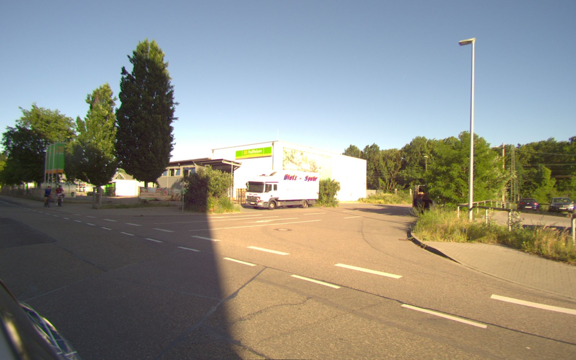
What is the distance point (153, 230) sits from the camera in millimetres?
12429

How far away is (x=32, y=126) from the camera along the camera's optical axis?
40773mm

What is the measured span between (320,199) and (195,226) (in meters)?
20.8

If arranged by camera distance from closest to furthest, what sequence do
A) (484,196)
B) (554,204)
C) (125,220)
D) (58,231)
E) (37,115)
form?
(58,231) → (125,220) → (484,196) → (554,204) → (37,115)

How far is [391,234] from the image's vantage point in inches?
518

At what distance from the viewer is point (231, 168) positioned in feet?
149

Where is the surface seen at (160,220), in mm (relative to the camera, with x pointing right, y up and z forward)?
(-8101, -2622, 19670)

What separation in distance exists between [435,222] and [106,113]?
37200 millimetres

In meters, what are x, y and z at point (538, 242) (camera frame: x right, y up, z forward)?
(6.99, -1.71, 8.22)

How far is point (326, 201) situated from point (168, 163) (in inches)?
688

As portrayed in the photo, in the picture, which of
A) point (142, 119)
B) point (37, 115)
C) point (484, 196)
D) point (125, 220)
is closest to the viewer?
point (125, 220)

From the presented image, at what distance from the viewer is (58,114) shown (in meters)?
42.6

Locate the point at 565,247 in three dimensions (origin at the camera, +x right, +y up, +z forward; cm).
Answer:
(713, -168, 756)

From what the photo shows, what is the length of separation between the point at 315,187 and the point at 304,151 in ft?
42.6

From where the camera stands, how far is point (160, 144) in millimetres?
26524

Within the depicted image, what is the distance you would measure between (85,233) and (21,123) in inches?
1714

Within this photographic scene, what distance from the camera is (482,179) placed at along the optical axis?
65.7 feet

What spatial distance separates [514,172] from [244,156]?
30.9 m

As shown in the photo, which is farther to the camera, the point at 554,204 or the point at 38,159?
the point at 38,159

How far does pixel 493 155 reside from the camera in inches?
764

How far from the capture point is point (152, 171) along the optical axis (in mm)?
26398

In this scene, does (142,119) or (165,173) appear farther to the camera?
(165,173)

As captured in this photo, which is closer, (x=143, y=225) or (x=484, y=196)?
(x=143, y=225)
